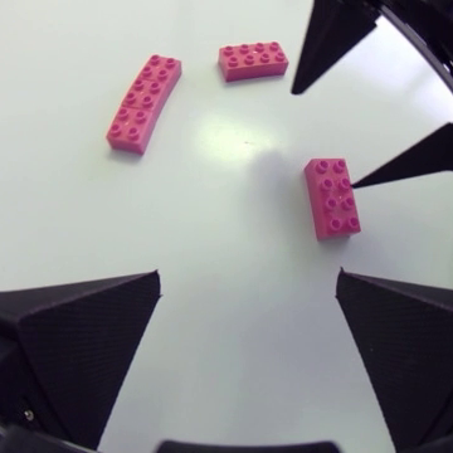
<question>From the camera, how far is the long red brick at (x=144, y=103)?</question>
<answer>~214 mm</answer>
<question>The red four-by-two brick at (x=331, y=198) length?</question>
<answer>~62 mm</answer>
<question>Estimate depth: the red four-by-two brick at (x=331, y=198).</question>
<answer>~211 mm</answer>
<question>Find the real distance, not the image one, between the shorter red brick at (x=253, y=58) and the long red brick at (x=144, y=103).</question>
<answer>~109 mm</answer>
